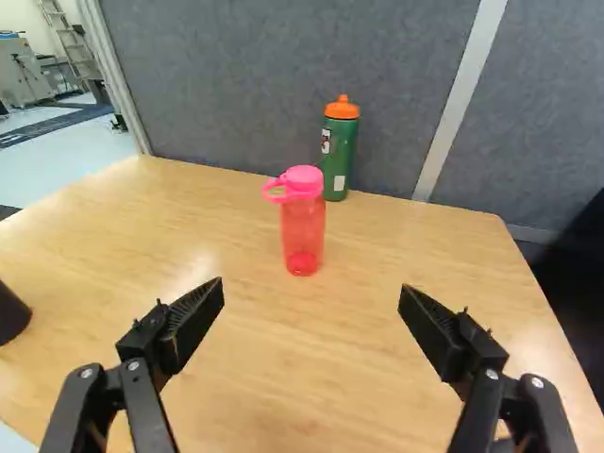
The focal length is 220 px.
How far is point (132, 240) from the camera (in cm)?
42.9
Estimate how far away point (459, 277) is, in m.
0.390
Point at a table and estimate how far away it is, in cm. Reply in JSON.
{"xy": [396, 255], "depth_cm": 42.5}
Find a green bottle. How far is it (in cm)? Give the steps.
Location: (342, 156)
Opposite edges: (321, 145), (353, 150)
Span in the image = sqrt((353 - 321)^2 + (150 - 145)^2) = 32 px
Actual span: about 7.1 cm
Distance from the camera = focal length * actual span / span in the image = 220 * 7.1 / 32 = 48.8 cm
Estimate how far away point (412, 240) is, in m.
0.460
